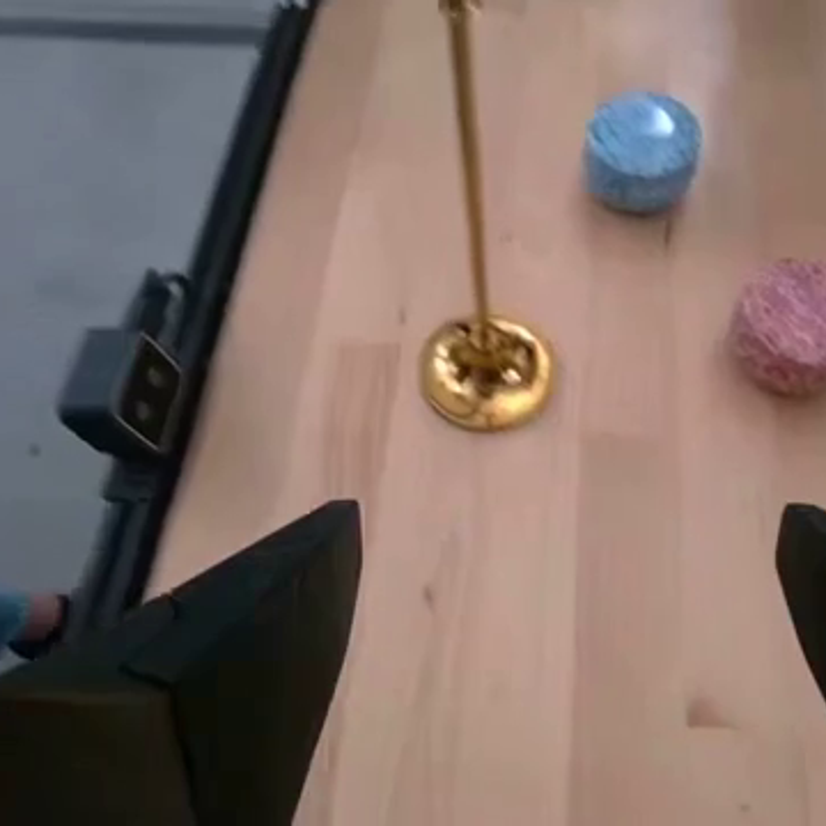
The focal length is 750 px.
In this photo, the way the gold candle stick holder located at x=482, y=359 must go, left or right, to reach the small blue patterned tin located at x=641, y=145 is right.
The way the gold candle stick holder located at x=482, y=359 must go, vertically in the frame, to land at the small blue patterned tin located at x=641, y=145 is up.
